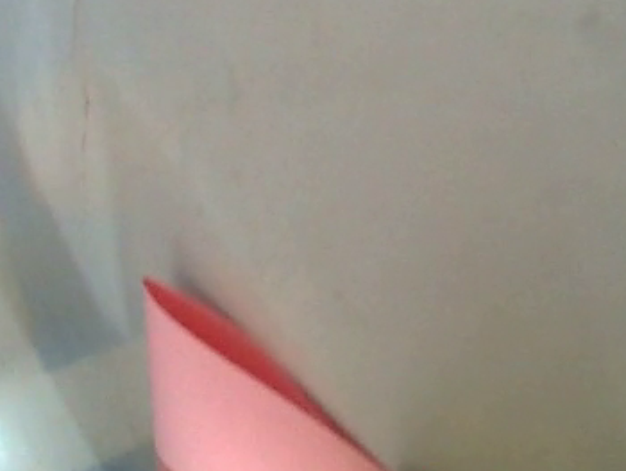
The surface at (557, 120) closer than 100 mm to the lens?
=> yes
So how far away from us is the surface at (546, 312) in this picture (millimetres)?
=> 66 mm
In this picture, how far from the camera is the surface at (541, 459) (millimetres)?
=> 71 mm
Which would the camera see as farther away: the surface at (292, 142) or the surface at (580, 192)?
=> the surface at (292, 142)
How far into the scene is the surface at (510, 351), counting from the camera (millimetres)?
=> 71 mm
